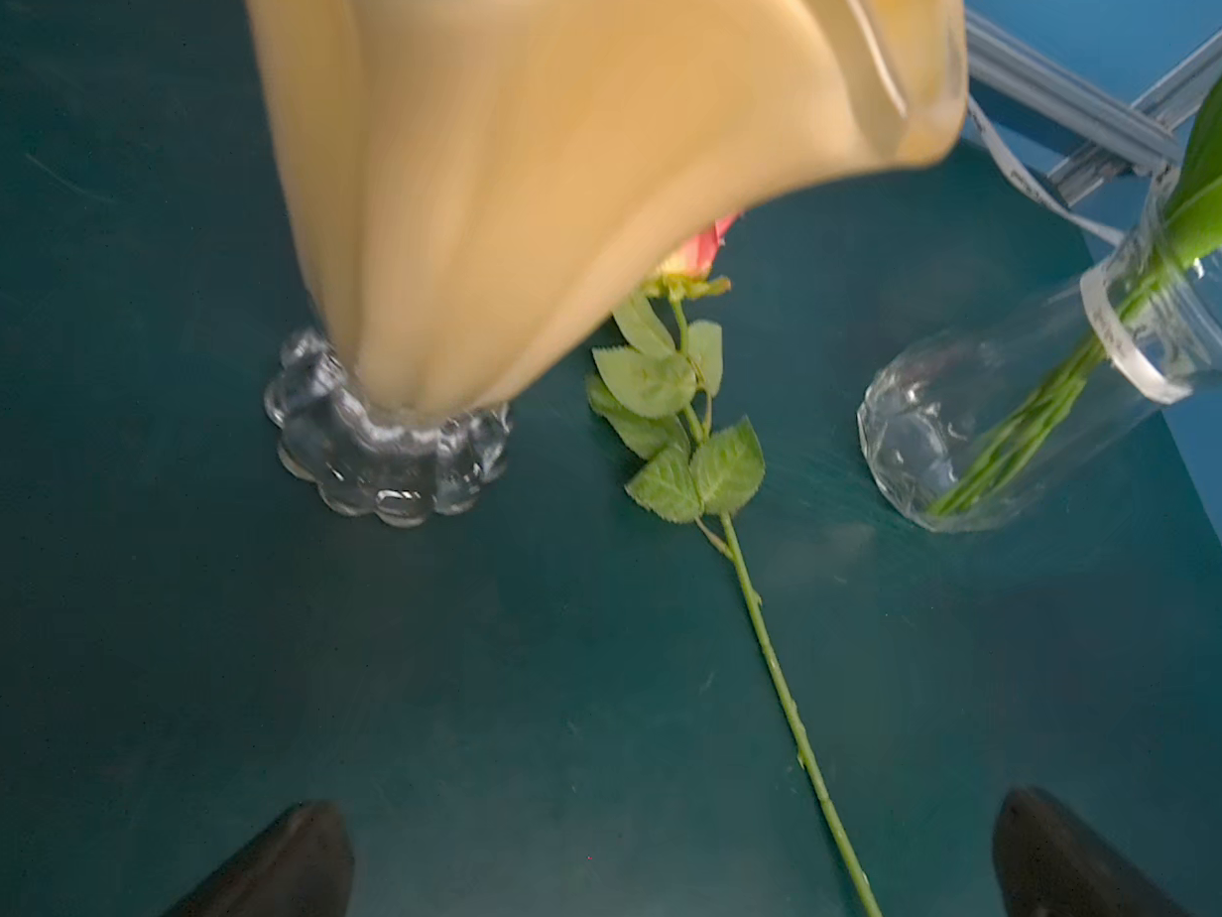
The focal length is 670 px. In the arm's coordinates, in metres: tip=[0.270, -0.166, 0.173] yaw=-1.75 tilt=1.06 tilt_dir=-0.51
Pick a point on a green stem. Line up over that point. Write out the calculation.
Green stem: at (809, 763)
Where the gripper would land: (431, 800)
Offset right in the image: about 0.157 m
Offset up in the image: about 0.012 m
Image right, in the arm's axes = (cos(yaw), sin(yaw)) = (cos(-1.75), sin(-1.75)) = (-0.178, -0.984)
Image up, in the arm's axes = (-sin(yaw), cos(yaw)) = (0.984, -0.178)
Move = offset right * image right + offset up * image up = 0.157 * (-0.178, -0.984) + 0.012 * (0.984, -0.178) = (-0.016, -0.157) m
Goal = tip + move = (0.270, -0.166) + (-0.016, -0.157) = (0.254, -0.323) m
Length of the move = sqrt((-0.016)^2 + (-0.157)^2) = 0.158 m
Lined up to begin with (within 0.02 m)? 0.158 >= 0.02, so no
